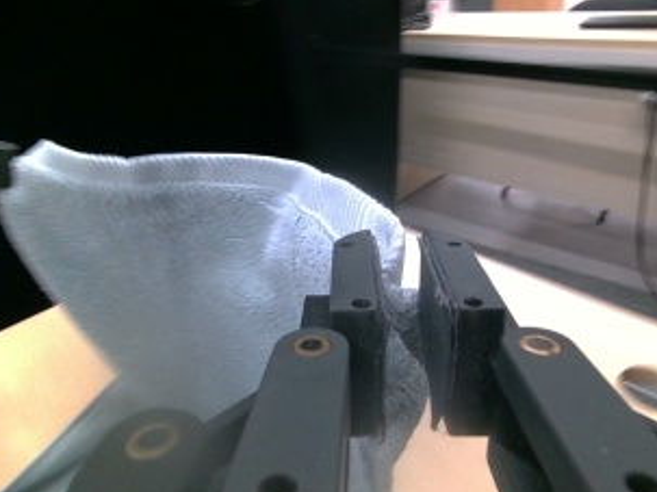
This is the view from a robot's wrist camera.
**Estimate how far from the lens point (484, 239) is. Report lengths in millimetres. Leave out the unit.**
1792

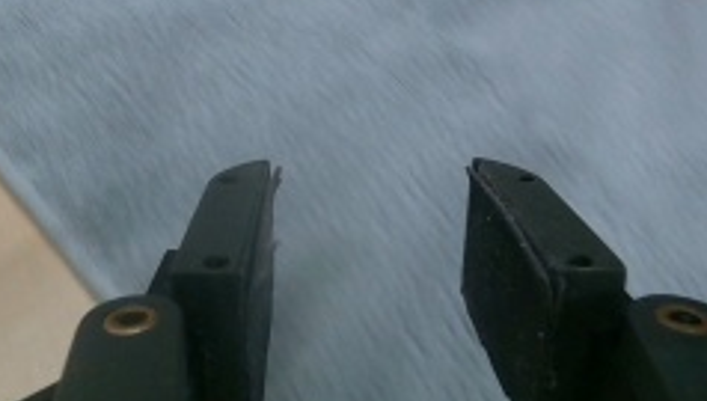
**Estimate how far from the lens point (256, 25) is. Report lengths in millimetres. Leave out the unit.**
185

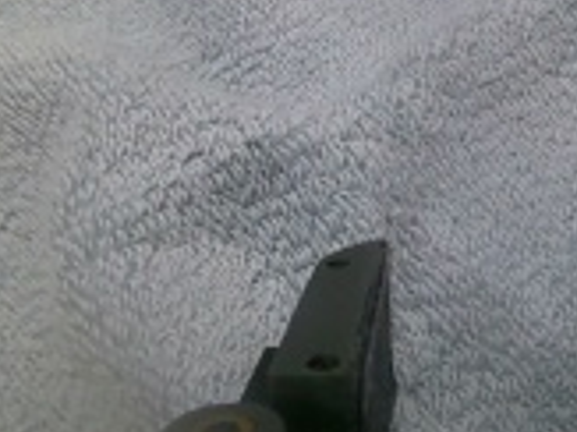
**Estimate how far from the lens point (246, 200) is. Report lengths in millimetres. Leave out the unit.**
160

